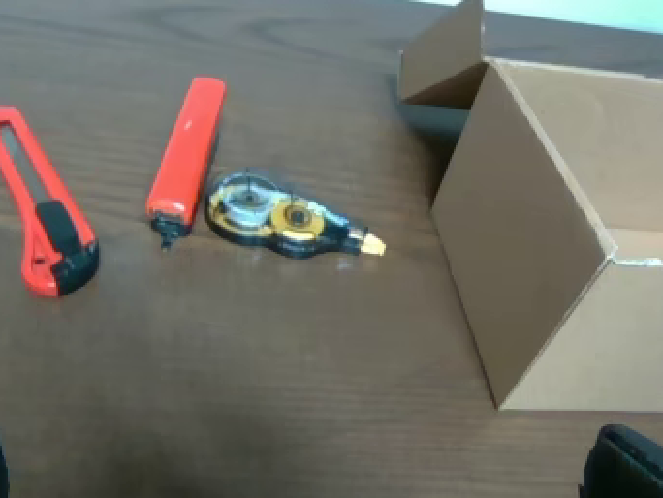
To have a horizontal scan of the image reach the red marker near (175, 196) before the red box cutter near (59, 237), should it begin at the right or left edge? Right
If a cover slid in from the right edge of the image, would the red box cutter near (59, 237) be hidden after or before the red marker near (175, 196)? After
